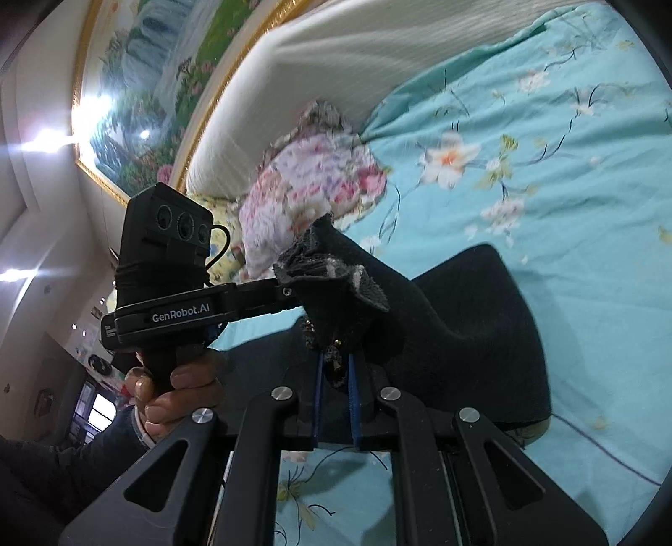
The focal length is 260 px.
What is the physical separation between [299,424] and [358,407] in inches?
0.78

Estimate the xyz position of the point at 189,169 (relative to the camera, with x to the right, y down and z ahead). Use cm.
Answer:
(-50.0, -36.6, 73.4)

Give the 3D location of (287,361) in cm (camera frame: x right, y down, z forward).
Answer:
(-5.9, 10.9, 31.3)

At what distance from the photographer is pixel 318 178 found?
0.464m

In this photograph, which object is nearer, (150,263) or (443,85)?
(150,263)

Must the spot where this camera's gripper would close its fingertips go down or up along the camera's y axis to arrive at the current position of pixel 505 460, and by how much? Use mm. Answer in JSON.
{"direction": "down", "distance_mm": 19}

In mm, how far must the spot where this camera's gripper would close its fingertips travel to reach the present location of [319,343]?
14

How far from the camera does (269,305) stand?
12.8 centimetres

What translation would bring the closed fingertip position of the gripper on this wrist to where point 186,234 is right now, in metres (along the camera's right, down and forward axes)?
(-0.111, -0.067, 0.038)

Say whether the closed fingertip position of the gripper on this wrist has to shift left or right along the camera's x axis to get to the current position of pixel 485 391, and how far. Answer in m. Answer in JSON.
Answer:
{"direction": "right", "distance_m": 0.086}

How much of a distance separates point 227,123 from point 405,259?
22.20 inches

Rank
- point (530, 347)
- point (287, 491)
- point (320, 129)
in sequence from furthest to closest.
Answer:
point (320, 129) > point (287, 491) > point (530, 347)

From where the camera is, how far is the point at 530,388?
10.0 centimetres

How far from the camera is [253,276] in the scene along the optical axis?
2.081 feet

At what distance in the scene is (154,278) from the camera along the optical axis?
0.436 ft

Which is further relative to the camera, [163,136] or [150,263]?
[163,136]

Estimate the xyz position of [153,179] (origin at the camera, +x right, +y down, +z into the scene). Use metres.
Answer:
(-0.954, -0.509, 1.043)

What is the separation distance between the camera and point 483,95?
0.283 m

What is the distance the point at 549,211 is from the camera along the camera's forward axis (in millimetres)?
146

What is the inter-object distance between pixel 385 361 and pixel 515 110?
321 millimetres

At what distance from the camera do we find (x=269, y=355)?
0.344 meters

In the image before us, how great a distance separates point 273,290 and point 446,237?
189 millimetres

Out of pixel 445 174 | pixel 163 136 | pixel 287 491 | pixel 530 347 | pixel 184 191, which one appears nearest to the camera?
pixel 530 347

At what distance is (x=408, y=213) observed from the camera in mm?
321

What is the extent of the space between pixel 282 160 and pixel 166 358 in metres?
0.493

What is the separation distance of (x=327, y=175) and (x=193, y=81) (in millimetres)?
706
